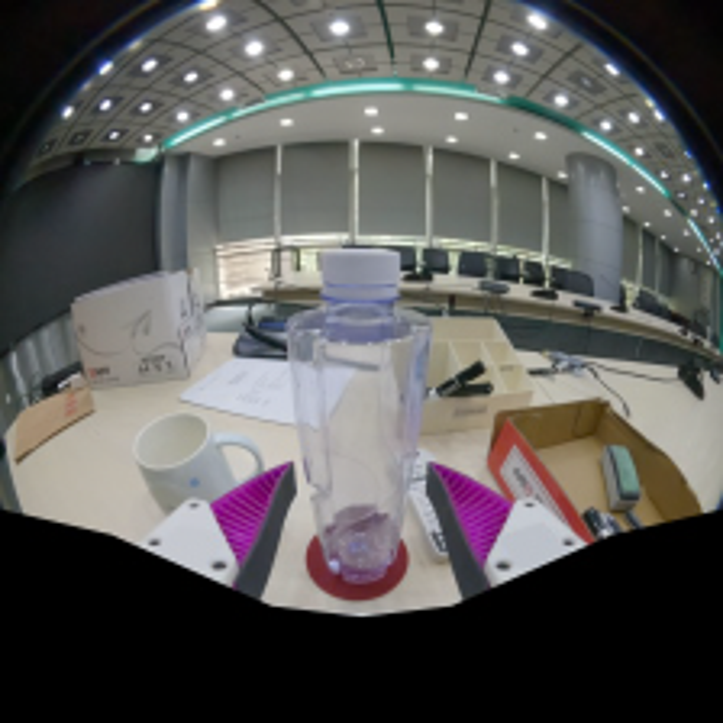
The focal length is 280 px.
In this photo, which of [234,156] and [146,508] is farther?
[234,156]

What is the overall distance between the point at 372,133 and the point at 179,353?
4.800m

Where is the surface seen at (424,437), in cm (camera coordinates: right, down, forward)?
(8.3, 10.6, 37.0)

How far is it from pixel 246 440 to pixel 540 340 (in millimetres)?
2012

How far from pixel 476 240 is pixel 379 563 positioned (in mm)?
5522

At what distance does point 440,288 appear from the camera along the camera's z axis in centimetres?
165.2

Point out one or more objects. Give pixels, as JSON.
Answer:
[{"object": "table", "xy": [98, 498]}]

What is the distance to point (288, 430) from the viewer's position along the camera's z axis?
0.380 metres

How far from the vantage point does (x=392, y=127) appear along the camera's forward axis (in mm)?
3194

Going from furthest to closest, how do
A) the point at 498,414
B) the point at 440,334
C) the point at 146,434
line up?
the point at 440,334 > the point at 498,414 > the point at 146,434

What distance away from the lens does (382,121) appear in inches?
116.68

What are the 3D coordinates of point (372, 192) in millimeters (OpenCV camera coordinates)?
(166, -2931, 4304)

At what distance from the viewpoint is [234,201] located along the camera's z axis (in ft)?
13.862

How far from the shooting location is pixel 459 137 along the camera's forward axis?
3.221 m

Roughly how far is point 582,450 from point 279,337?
656mm

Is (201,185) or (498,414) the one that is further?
(201,185)

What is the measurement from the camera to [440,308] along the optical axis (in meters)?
1.743

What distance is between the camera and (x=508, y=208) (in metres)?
4.358
